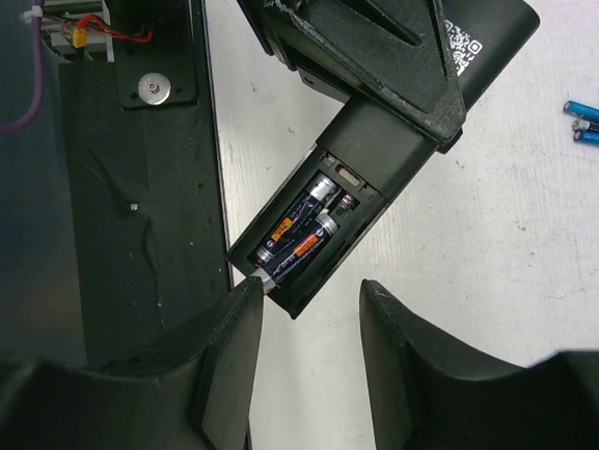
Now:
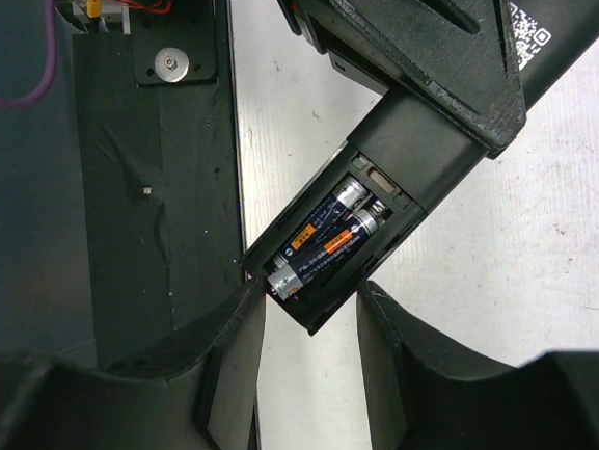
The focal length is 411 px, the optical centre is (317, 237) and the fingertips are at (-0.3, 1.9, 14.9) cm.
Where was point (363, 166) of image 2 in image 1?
[332, 164]
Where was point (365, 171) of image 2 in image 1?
[334, 168]
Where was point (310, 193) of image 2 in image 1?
[287, 190]
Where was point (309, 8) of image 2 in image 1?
[278, 30]
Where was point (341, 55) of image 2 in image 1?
[309, 71]
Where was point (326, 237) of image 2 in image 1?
[302, 228]
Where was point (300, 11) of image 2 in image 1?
[270, 34]
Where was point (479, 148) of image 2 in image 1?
[429, 142]
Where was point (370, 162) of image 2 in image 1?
[337, 160]
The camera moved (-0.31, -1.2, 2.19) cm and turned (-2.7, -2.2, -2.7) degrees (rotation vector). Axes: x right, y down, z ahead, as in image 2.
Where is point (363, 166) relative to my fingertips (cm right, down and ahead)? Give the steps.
Match in image 1: (332, 164)
Lens distortion: small
Corrected for the turn = (332, 164) rotated by (2.7, 2.2, 2.7) degrees = (352, 145)
Shift in y = 145 - 166 = -21 px
Pixels from centre = 145 - 237 = -92 px
Depth = (focal length · move down - pixels from centre · move ahead) / shift = (411 · (-1.2) - (-92) · 2.19) / (-21) = (-493.2 - (-201.48)) / (-21) = -291.72 / (-21) = 13.9 cm
Right of the camera = (x - centre x) · depth / focal length = (363 - 317) · 13.9 / 411 = 1.6 cm
Down from the camera = (y - centre y) · depth / focal length = (166 - 237) · 13.9 / 411 = -2.4 cm
Offset = (right, down, depth) - fingertips = (1.6, -2.4, 13.9) - (-0.3, 1.9, 14.9) = (1.9, -4.3, -1.0) cm
Is that point where the fingertips would close? no
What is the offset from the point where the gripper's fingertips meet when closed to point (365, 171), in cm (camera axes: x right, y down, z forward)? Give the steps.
Match in image 1: (334, 168)
Lens distortion: small
Corrected for the turn = (334, 168) rotated by (2.7, 2.2, 2.7) degrees = (354, 149)
Shift in y = 149 - 171 = -22 px
Pixels from centre = 149 - 237 = -88 px
Depth = (focal length · move down - pixels from centre · move ahead) / shift = (411 · (-1.2) - (-88) · 2.19) / (-22) = (-493.2 - (-192.72)) / (-22) = -300.48 / (-22) = 13.7 cm
Right of the camera = (x - centre x) · depth / focal length = (365 - 317) · 13.7 / 411 = 1.6 cm
Down from the camera = (y - centre y) · depth / focal length = (171 - 237) · 13.7 / 411 = -2.2 cm
Offset = (right, down, depth) - fingertips = (1.6, -2.2, 13.7) - (-0.3, 1.9, 14.9) = (1.9, -4.1, -1.2) cm
Is that point where the fingertips would close? no
